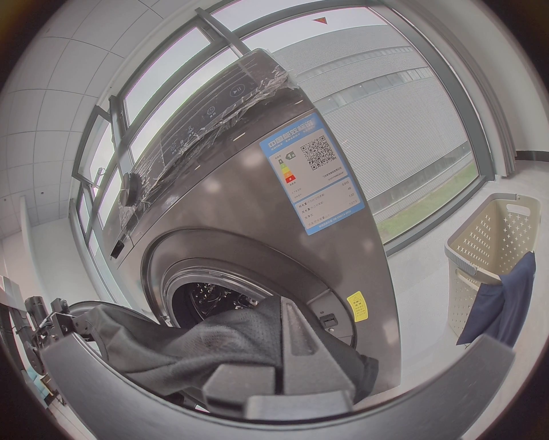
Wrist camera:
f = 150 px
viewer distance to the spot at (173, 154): 155mm
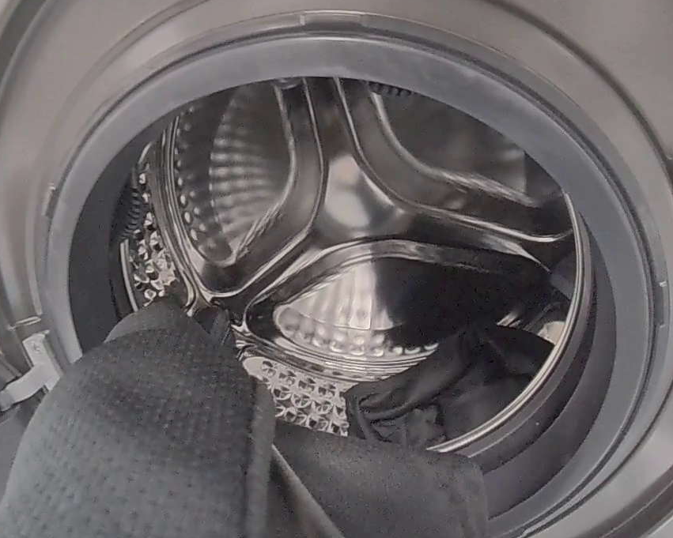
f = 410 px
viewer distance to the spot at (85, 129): 152mm
